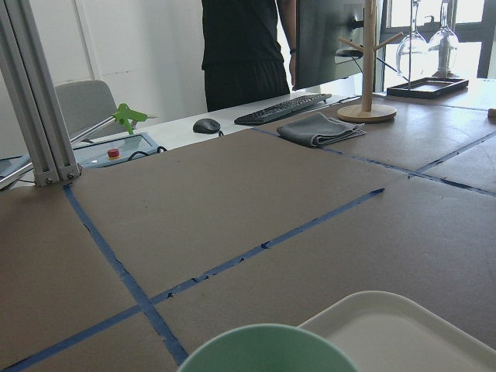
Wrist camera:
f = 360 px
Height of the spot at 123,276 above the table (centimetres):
0
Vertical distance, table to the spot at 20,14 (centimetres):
25
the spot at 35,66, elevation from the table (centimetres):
18
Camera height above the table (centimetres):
21
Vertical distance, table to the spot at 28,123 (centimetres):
11
